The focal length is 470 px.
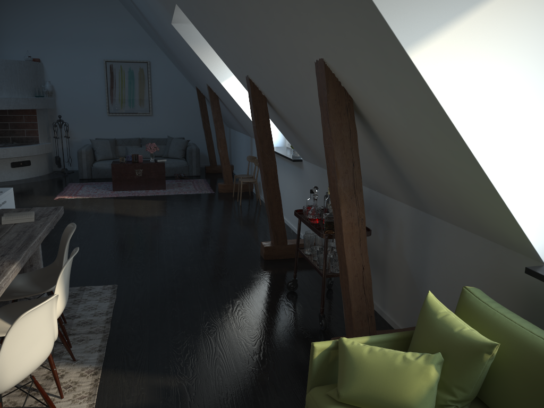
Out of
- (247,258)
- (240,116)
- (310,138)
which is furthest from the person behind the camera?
(240,116)

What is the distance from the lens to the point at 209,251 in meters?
5.18

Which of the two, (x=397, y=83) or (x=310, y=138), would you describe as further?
(x=310, y=138)

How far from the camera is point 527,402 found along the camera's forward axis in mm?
1697

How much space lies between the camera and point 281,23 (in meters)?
2.63

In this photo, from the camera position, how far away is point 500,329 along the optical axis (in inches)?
74.3

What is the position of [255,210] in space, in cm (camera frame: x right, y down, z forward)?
(-24, 10, 705)

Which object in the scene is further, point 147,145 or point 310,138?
point 147,145

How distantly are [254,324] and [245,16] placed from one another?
218cm

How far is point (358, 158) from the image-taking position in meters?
2.66

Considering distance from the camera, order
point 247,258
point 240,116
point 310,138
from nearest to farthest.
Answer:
point 310,138 < point 247,258 < point 240,116

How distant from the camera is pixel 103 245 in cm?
535

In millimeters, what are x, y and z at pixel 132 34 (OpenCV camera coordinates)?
(-3055, -3693, 10282)

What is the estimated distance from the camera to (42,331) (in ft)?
6.91

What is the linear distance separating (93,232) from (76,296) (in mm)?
2022

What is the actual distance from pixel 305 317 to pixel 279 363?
673 millimetres

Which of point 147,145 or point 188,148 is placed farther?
point 188,148

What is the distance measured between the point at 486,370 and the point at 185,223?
494 centimetres

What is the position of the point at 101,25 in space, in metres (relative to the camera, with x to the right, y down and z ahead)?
(-3.65, -3.83, 10.10)

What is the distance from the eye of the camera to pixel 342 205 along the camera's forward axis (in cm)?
270

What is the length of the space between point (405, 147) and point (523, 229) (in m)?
0.71

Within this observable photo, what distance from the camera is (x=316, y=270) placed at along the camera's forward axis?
355 centimetres

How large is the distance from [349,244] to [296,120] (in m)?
1.76
